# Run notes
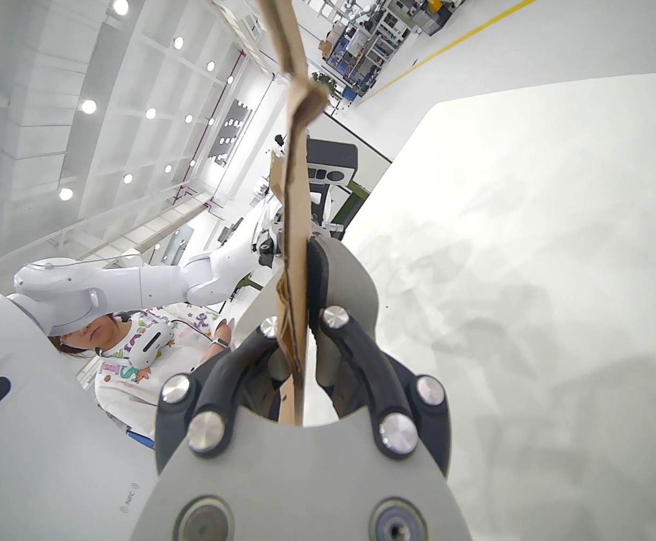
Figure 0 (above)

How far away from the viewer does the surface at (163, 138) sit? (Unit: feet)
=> 15.9 feet.
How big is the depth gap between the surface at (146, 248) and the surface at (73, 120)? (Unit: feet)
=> 5.8 feet.
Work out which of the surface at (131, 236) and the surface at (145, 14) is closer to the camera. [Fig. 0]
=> The surface at (145, 14).
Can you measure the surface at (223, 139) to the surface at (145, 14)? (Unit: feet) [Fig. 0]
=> 8.8 feet.
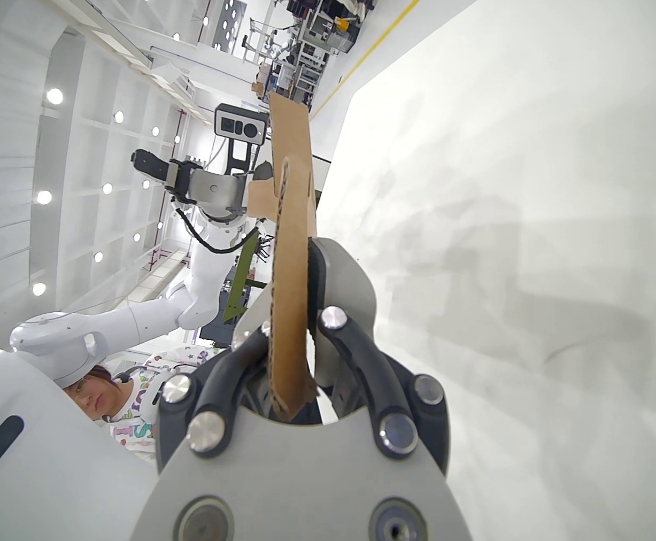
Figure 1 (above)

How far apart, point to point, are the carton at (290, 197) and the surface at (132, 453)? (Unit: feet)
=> 1.7 feet.
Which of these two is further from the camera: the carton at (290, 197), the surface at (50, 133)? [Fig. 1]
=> The surface at (50, 133).
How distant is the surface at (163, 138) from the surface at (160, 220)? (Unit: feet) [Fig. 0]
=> 5.8 feet.
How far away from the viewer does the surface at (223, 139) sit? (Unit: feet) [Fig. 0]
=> 18.5 feet.
